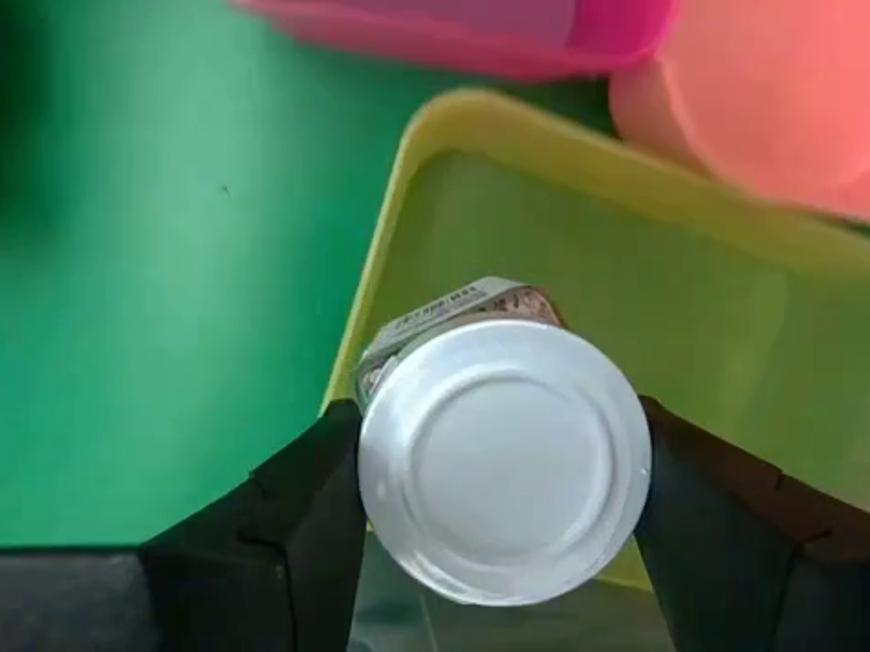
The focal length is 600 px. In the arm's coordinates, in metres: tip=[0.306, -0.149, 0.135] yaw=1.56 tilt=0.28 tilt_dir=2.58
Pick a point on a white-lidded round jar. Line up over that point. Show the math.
White-lidded round jar: pixel (500, 458)
Spot straight below the gripper: (492, 431)
Offset right in the picture ≈ -0.003 m
Offset up in the picture ≈ 0.001 m
Picture right, in the arm's axes = (cos(yaw), sin(yaw)) = (cos(1.56), sin(1.56)) = (0.011, 1.000)
Picture up, in the arm's axes = (-sin(yaw), cos(yaw)) = (-1.000, 0.011)
Move = offset right × picture right + offset up × picture up = -0.003 × (0.011, 1.000) + 0.001 × (-1.000, 0.011) = (-0.001, -0.003) m
New position = tip + move = (0.306, -0.149) + (-0.001, -0.003) = (0.305, -0.152) m
Distance to move = √((-0.001)² + (-0.003)²) = 0.003 m
Lined up before moving (within 0.02 m)? 0.003 < 0.02, so yes
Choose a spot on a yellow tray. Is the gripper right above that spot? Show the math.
Yellow tray: pixel (707, 306)
Spot straight below the gripper: (492, 431)
Offset right in the picture ≈ 0.121 m
Offset up in the picture ≈ 0.012 m
Picture right, in the arm's axes = (cos(yaw), sin(yaw)) = (cos(1.56), sin(1.56)) = (0.011, 1.000)
Picture up, in the arm's axes = (-sin(yaw), cos(yaw)) = (-1.000, 0.011)
Move = offset right × picture right + offset up × picture up = 0.121 × (0.011, 1.000) + 0.012 × (-1.000, 0.011) = (-0.011, 0.121) m
New position = tip + move = (0.306, -0.149) + (-0.011, 0.121) = (0.295, -0.028) m
Distance to move = √((-0.011)² + 0.121²) = 0.121 m
Lined up (within 0.02 m)? 0.121 ≥ 0.02, so no
